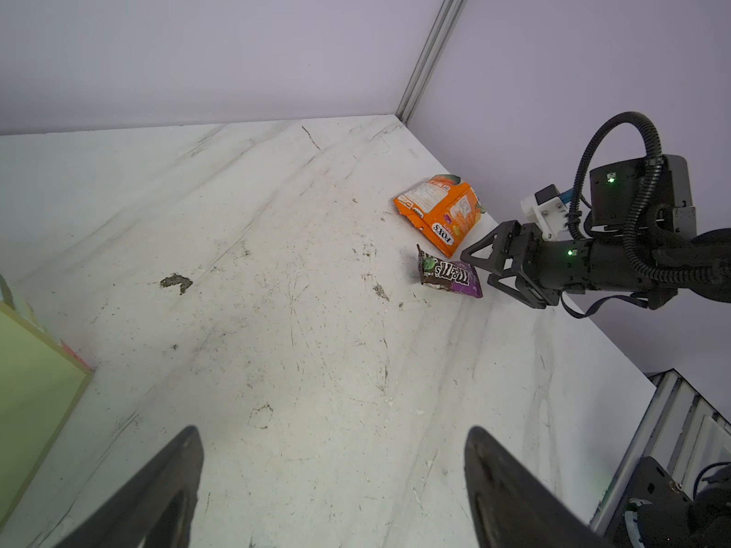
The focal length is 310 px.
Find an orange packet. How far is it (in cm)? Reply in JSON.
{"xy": [441, 206], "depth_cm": 53.3}
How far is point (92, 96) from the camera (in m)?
0.436
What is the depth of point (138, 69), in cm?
44.1
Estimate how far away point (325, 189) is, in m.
0.520
